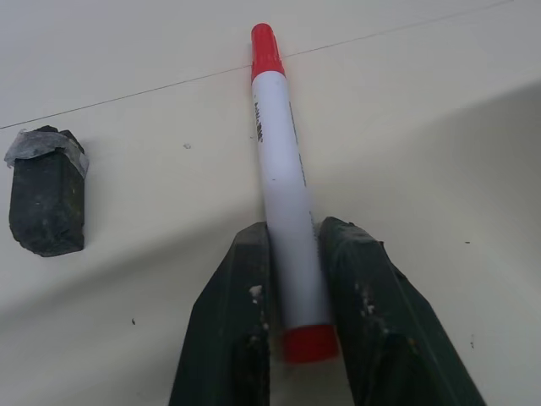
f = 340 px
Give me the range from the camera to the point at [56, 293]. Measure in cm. 9.3 cm
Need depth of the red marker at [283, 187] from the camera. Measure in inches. 4.1 in
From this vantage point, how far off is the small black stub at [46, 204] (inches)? 3.6 in
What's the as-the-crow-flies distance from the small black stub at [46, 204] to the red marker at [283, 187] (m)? 0.067 m
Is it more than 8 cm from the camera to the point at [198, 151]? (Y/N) Y
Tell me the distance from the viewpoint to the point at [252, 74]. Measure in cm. 12.9 cm
